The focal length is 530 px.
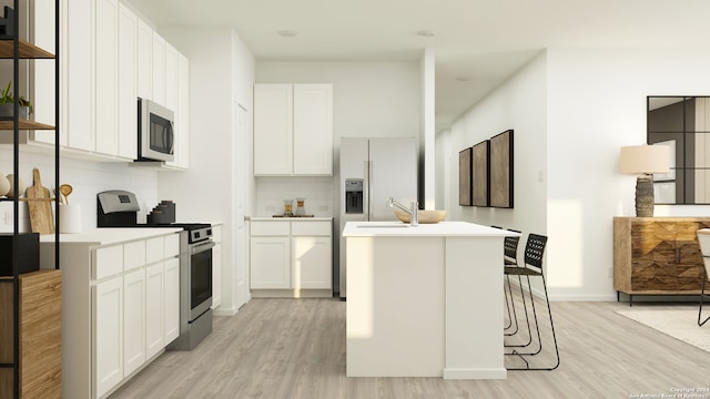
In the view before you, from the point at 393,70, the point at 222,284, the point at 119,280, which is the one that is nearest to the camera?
the point at 119,280

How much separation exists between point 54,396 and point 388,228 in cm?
215

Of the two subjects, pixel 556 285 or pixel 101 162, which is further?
pixel 556 285

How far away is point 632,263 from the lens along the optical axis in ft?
18.1

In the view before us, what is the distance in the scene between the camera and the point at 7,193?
2758 mm

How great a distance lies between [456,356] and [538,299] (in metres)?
3.12

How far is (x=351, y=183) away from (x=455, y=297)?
285 centimetres

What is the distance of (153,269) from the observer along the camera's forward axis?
11.2 feet

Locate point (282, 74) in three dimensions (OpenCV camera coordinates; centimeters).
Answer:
(-90, -154, 655)

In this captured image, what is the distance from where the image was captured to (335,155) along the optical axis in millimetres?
6418

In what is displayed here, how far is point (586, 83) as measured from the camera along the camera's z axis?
19.6 ft

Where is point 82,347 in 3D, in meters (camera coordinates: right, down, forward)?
(-1.39, 0.75, 2.70)

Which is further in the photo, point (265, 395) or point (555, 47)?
point (555, 47)

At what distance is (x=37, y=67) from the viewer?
272cm

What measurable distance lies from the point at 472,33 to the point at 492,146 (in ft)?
9.06

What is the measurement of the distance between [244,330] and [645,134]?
4775mm

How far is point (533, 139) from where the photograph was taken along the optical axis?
20.9ft

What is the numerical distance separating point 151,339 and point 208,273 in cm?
109

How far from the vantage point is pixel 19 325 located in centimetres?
232

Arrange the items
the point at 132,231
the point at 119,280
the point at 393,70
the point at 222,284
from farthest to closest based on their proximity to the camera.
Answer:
the point at 393,70 > the point at 222,284 > the point at 132,231 > the point at 119,280

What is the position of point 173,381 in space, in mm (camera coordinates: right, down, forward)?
(-1121, 1128, 3279)

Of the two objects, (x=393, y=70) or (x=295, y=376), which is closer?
(x=295, y=376)

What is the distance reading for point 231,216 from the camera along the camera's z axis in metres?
5.21
